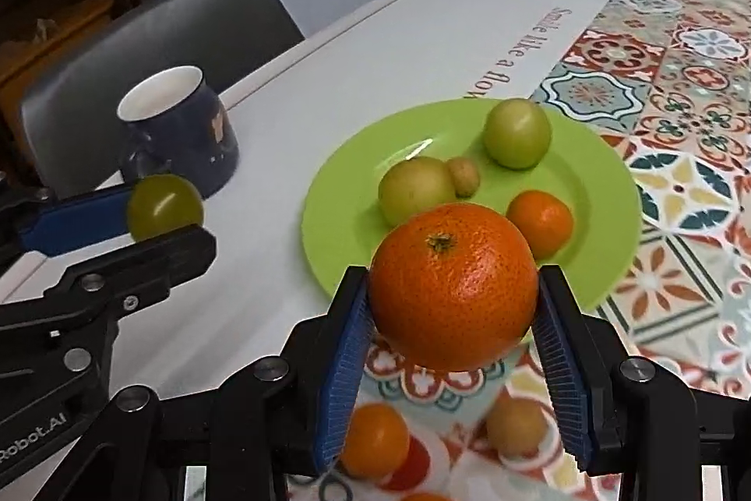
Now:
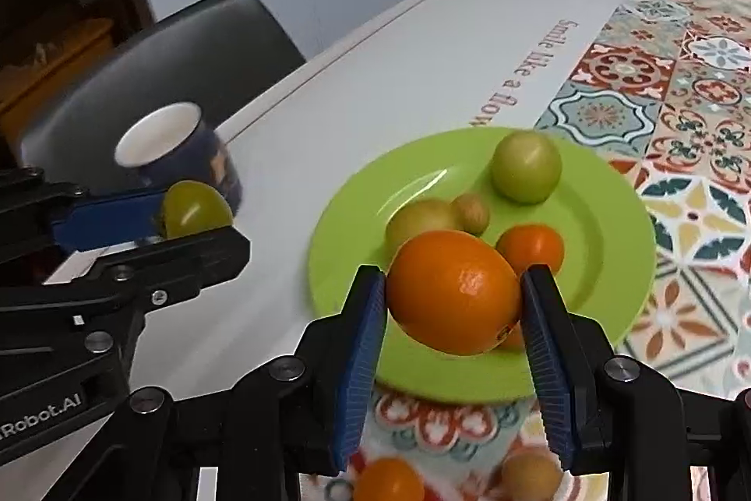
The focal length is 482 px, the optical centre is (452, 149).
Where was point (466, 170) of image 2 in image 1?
[459, 134]
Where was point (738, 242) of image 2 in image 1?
[723, 214]
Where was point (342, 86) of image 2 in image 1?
[340, 61]
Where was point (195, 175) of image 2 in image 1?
[194, 133]
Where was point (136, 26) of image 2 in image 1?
[137, 2]
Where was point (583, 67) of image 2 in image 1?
[575, 50]
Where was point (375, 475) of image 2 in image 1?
[361, 422]
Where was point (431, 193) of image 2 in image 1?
[424, 153]
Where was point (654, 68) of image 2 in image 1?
[645, 54]
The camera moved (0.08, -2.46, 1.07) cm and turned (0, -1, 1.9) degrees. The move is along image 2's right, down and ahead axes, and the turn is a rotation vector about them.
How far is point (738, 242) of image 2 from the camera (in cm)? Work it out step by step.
Same point in image 1: (723, 214)
Lens distortion: too large to triangulate
Estimated depth ≈ 28.9 cm
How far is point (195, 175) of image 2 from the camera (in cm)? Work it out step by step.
Same point in image 1: (194, 133)
Lens distortion: too large to triangulate
Estimated depth ≈ 31.2 cm
